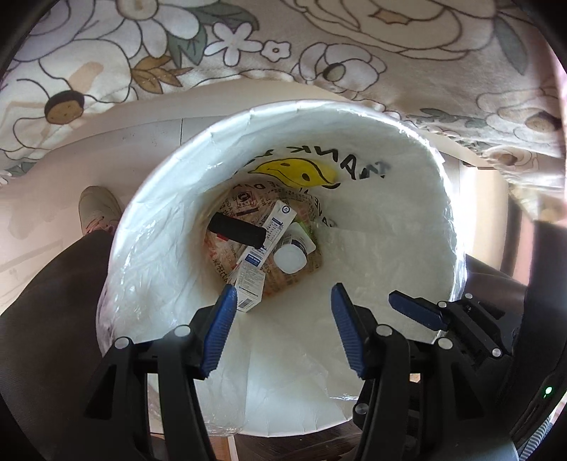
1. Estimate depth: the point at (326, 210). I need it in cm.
28.8 centimetres
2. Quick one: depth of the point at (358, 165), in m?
0.174 metres
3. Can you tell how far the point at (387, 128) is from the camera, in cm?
10.7 centimetres
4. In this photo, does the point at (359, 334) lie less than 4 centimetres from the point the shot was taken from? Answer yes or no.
no
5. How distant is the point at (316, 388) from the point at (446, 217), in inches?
7.6 inches
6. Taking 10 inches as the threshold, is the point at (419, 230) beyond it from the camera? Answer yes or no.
no
